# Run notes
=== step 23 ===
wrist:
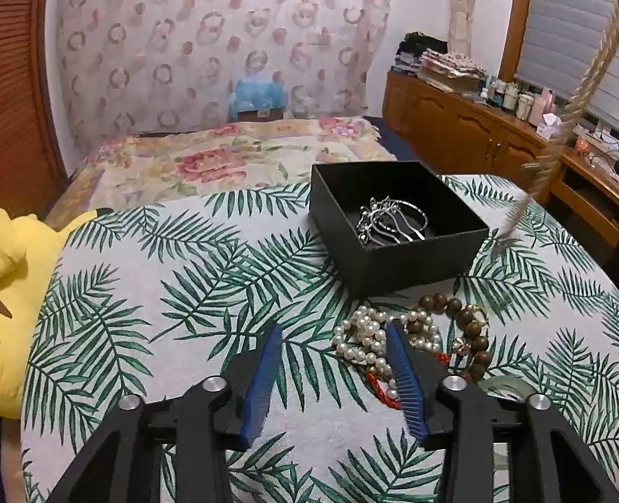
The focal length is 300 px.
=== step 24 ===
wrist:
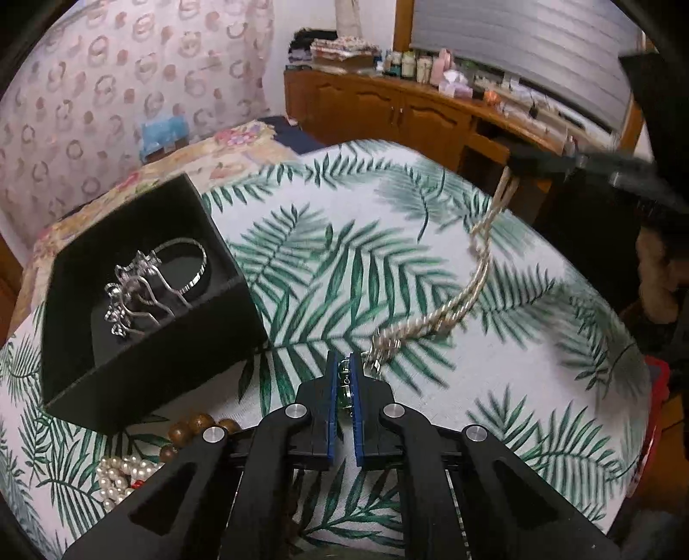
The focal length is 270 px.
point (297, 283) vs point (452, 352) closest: point (452, 352)
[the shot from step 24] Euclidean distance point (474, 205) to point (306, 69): 191.1 cm
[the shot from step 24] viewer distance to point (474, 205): 23.6 cm
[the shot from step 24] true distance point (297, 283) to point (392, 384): 8.7 cm
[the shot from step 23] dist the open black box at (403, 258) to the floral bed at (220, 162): 97.6 cm
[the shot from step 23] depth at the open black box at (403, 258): 21.5 cm
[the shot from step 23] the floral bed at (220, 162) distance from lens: 103.7 cm
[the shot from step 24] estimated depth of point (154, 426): 10.7 cm
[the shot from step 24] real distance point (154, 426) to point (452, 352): 18.0 cm
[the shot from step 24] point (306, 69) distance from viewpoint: 136.0 cm
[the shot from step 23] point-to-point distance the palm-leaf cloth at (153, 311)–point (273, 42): 200.3 cm
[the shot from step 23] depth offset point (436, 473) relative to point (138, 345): -5.7 cm
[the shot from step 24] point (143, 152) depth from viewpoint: 119.6 cm
